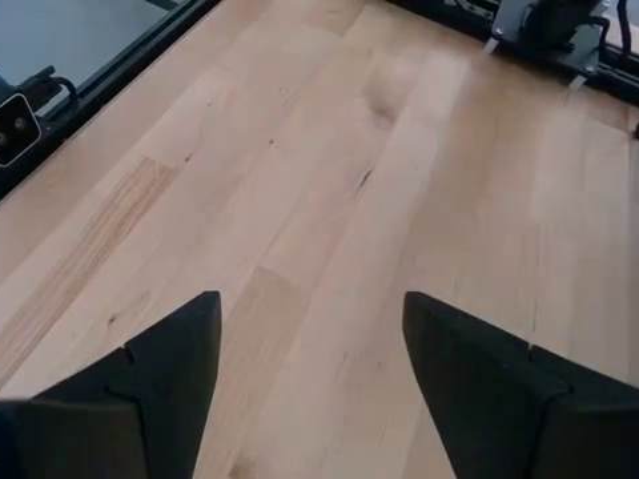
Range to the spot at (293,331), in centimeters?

29.5 cm

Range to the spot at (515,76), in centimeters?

51.8 cm

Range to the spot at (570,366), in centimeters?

7.1 cm

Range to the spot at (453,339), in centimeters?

8.5 cm

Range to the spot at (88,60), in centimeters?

130.8 cm

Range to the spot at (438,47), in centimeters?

51.3 cm

